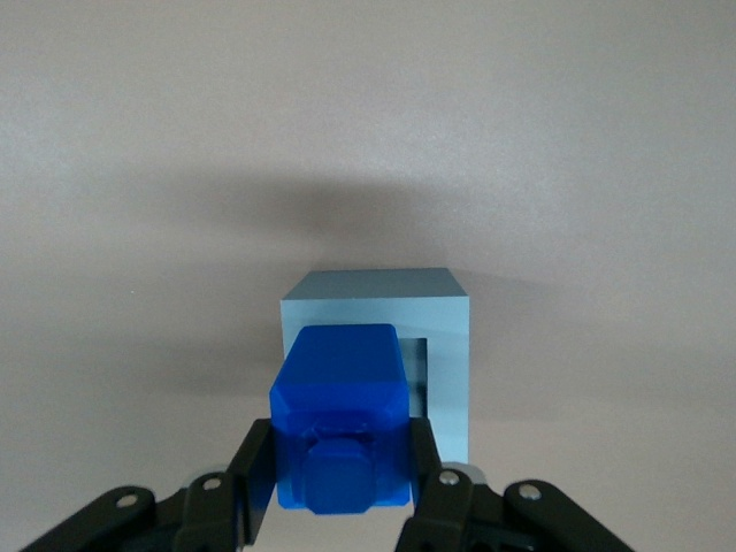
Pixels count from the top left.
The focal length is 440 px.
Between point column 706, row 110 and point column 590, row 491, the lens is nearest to point column 706, row 110.
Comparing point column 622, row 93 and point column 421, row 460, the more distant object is point column 622, row 93.
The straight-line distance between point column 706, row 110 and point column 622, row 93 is 0.052 meters.
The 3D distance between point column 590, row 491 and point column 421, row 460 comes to 0.260 meters.
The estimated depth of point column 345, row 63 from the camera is 0.265 meters.
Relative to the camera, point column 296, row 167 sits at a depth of 0.277 meters.
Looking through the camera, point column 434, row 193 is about 0.277 meters away.
